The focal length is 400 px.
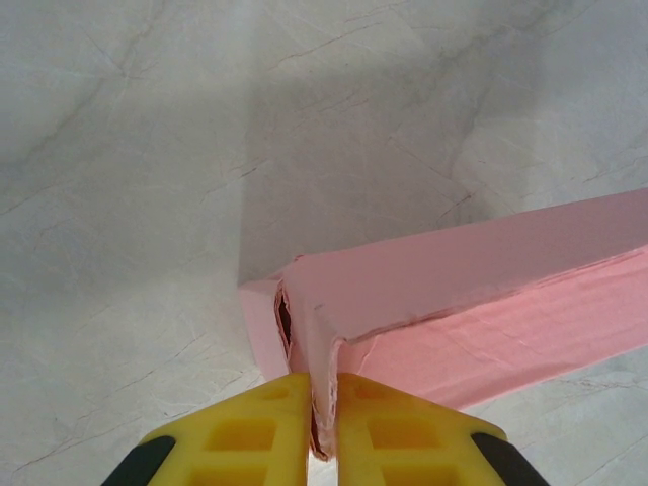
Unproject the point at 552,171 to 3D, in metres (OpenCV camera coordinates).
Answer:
(0.147, -0.046, 0.248)

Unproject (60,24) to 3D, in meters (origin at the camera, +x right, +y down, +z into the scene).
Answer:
(-0.115, -0.098, 0.175)

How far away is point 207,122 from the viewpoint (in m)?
0.190

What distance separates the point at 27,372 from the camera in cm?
16.3

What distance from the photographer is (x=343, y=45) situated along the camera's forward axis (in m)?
0.214

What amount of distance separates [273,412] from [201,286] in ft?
0.404

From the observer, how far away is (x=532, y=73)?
24.9 cm

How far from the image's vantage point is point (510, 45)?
246 mm

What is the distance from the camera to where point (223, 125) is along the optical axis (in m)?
0.193

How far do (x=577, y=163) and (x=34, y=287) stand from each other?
12.15 inches

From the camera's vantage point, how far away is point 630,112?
0.271 m

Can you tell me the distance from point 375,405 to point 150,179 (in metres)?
0.151

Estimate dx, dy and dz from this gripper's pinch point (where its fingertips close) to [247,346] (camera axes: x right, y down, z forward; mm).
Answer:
(-34, 13, 96)

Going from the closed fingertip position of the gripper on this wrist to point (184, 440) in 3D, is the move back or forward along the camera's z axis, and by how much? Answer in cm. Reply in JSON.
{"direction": "back", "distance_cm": 3.1}

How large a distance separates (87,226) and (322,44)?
0.484 ft

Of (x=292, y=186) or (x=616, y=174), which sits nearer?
(x=292, y=186)

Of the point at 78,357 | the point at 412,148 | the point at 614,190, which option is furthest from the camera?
the point at 614,190

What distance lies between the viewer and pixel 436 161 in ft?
0.737

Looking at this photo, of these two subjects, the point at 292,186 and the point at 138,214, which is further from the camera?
the point at 292,186

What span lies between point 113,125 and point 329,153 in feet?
0.337

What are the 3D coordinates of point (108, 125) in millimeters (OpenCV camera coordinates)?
(-94, -54, 178)

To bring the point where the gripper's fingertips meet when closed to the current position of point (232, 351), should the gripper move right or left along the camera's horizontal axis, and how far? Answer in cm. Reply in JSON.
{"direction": "left", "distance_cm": 4.1}

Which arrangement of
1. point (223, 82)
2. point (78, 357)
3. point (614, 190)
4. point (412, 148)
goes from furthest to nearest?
point (614, 190) → point (412, 148) → point (223, 82) → point (78, 357)

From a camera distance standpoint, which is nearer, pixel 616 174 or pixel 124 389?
pixel 124 389

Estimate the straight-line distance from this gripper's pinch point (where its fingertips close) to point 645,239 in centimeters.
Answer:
10.9

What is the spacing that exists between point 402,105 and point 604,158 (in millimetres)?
151

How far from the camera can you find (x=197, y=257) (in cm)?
18.5
